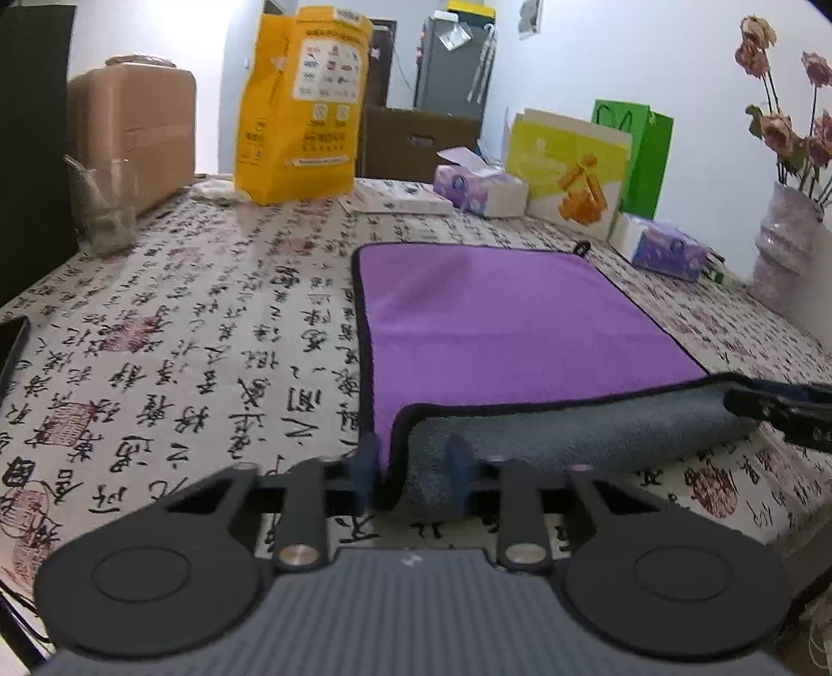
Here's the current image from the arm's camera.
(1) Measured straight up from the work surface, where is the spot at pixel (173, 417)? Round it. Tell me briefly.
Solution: It's 0.00 m up.
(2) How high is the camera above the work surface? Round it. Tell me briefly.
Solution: The camera is at 0.14 m.
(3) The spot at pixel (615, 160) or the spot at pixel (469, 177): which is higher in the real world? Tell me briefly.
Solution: It's the spot at pixel (615, 160).
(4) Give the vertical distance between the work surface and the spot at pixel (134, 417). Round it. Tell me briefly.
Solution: Its height is 0.00 m.
